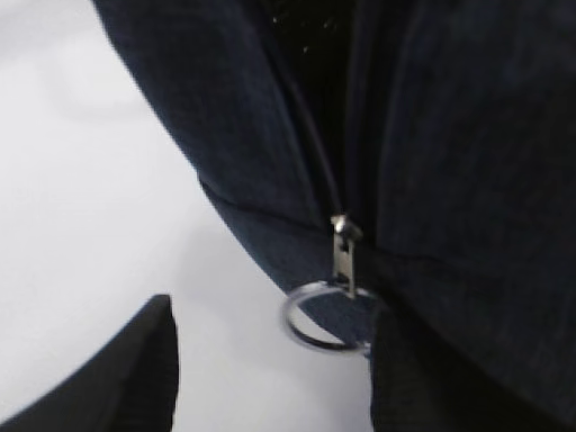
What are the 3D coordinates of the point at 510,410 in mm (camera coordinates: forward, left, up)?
(77, -30, -26)

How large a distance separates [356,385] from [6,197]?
225 millimetres

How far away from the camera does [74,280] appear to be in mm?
253

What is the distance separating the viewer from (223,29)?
0.253 ft

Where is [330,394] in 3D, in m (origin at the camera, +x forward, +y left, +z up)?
(0.186, -0.014, -0.060)

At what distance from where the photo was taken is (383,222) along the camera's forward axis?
0.09 m

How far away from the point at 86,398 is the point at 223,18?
0.185ft

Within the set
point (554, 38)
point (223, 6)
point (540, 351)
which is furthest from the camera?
point (540, 351)

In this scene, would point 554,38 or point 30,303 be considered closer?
point 554,38

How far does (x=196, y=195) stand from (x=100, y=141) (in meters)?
0.08

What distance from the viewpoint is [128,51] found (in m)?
0.10

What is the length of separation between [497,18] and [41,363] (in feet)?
0.76

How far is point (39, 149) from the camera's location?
31.9 centimetres

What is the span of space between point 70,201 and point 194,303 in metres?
0.10

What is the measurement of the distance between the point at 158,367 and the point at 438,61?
0.233 ft

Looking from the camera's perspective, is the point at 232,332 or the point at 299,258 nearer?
the point at 299,258

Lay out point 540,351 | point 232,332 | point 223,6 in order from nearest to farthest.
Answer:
point 223,6 → point 540,351 → point 232,332

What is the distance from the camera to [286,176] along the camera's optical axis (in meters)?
0.10

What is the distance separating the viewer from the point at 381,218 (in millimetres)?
92

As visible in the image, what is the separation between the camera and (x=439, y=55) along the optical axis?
6.0 cm

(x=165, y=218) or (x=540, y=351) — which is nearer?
(x=540, y=351)

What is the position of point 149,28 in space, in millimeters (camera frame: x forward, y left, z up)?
(87, 22, 30)

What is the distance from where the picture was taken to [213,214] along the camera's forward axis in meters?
0.25
